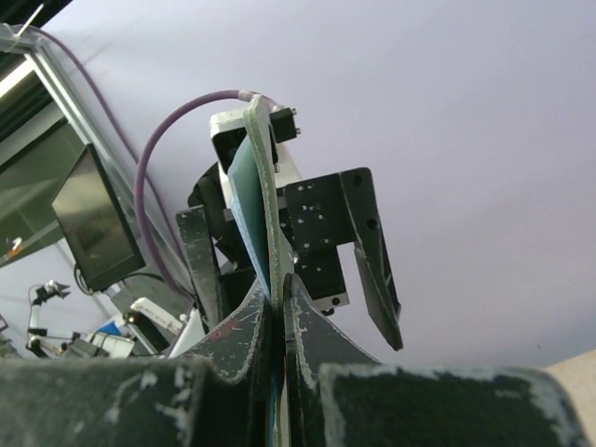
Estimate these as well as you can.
[request] What distance separates the spot at pixel (30,83) from the camera?
[reply] 3.370 metres
[request] The spot at pixel (29,182) and the spot at pixel (34,56): which of them is farther from the lens?
[reply] the spot at pixel (29,182)
[request] The spot at pixel (95,213) is how far from the camera?
[reply] 0.665 metres
